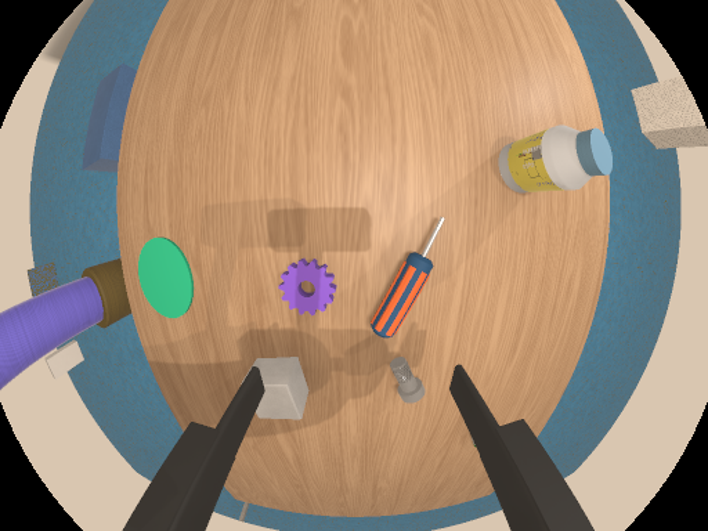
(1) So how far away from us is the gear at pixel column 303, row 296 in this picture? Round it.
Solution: 18 centimeters
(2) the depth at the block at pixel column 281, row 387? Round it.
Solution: 17 centimeters
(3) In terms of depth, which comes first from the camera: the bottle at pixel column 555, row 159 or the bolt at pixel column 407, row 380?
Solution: the bottle
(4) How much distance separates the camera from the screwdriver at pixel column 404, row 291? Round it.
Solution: 17 centimeters
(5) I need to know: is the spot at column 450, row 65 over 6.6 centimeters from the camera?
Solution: yes
